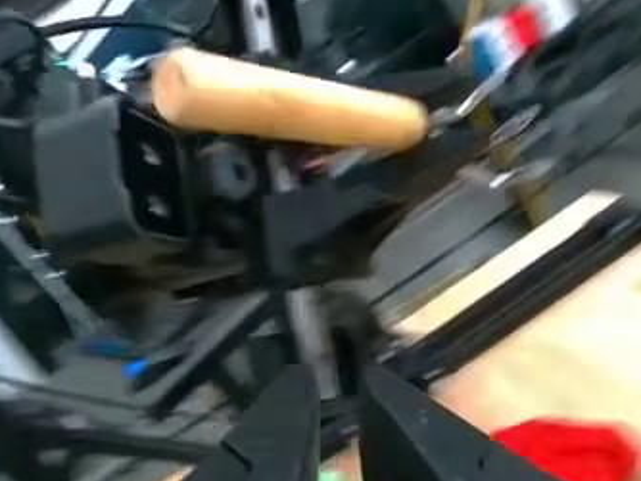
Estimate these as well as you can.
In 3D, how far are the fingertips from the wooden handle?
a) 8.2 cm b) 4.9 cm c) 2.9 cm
a
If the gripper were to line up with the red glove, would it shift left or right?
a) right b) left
a
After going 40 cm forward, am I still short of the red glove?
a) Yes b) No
b
